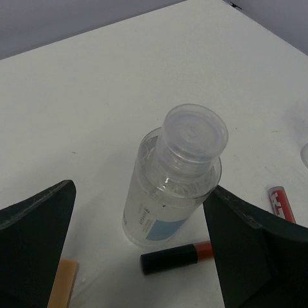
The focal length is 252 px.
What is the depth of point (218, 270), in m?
0.121
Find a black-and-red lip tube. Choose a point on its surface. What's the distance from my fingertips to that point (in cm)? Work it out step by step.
Where the fingertips would meet: pixel (138, 186), depth ≈ 14.9 cm
Black-and-red lip tube: pixel (176, 256), depth ≈ 17.0 cm
Forward = object depth − fingertip depth = 17.0 − 14.9 = 2.1 cm
Right of the fingertips ≈ 2.5 cm
Down from the fingertips ≈ 5.0 cm
Straight-line distance = √(forward² + right² + down²) = √(2.1² + 2.5² + 5.0²) = 6.0 cm
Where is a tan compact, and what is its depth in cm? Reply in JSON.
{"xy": [62, 285], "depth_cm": 14.8}
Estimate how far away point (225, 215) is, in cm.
11.0
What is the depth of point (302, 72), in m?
0.333
